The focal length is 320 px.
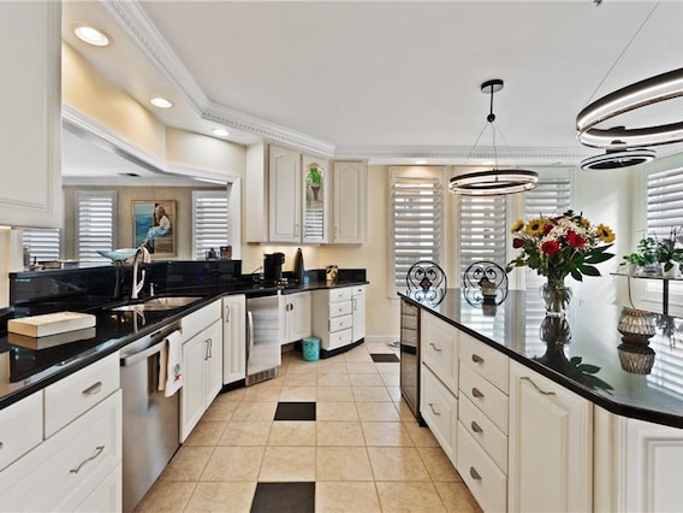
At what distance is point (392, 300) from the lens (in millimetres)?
4835

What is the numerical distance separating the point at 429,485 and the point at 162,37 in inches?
125

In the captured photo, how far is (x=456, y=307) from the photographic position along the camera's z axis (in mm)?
2190

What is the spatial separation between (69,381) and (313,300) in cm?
310

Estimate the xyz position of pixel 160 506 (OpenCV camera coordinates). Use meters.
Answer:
(-0.93, 1.27, 1.57)

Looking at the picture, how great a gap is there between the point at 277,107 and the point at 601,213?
4.95 meters

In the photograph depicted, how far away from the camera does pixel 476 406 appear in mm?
1536

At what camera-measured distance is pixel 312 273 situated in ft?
14.9

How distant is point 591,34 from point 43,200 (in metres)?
3.18

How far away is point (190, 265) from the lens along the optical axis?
10.2ft

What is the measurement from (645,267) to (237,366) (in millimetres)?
5053

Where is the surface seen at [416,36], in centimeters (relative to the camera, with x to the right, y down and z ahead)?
(49, -144, 211)

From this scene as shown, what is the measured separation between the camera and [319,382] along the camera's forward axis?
320cm

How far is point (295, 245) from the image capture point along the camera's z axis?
4.14 m

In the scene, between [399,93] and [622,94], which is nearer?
[622,94]

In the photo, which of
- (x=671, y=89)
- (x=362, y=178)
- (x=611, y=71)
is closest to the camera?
(x=671, y=89)

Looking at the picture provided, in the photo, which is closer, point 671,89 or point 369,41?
point 671,89

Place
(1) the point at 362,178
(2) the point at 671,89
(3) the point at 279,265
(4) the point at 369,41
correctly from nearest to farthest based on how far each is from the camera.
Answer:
(2) the point at 671,89 → (4) the point at 369,41 → (3) the point at 279,265 → (1) the point at 362,178

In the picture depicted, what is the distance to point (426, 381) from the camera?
88.3 inches

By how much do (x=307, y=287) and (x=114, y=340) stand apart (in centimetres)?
268

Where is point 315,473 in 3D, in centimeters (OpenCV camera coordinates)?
(-16, 127, 185)

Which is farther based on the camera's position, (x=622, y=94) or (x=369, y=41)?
(x=369, y=41)

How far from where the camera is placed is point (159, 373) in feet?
5.27
